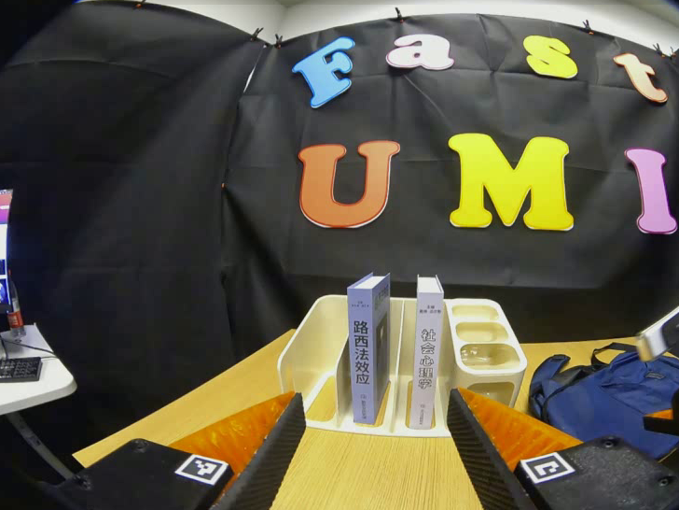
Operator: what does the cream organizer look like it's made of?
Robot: plastic, by the look of it
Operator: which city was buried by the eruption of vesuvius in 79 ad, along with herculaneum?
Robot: pompeii
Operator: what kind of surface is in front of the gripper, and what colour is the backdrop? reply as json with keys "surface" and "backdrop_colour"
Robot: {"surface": "light wood-look tabletop", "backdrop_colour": "black"}
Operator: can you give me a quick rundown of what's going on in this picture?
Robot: a gripper with black and orange fingers is pointed at a cream organizer holding two upright books on a wooden table. behind it is a black curtain with big colourful letters spelling "fast umi". there's a blue bag on the right and a white desk with a keyboard on the left.
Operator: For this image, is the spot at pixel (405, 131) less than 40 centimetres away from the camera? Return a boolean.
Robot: false
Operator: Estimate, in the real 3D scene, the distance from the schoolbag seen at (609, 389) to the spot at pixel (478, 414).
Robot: 39.2 centimetres
